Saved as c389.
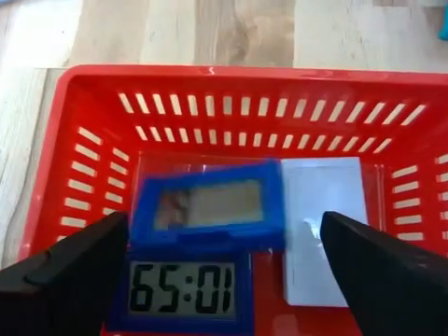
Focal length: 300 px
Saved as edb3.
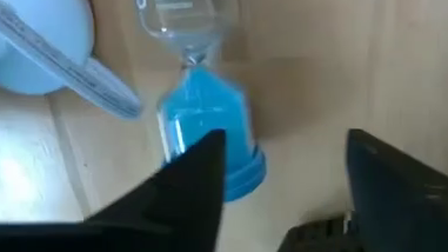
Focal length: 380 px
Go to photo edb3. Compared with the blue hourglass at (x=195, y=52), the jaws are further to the right in the image.
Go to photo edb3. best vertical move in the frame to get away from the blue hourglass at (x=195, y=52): down
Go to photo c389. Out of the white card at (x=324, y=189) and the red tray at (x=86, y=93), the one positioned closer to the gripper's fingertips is the white card.
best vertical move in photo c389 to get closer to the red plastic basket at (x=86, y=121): up
